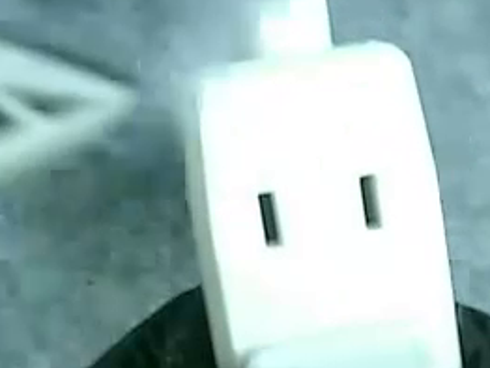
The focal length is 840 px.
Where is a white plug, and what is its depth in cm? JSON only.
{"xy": [313, 193], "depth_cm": 9.7}
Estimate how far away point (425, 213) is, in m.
0.101
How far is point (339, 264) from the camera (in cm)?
9.8
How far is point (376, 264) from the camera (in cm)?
9.9
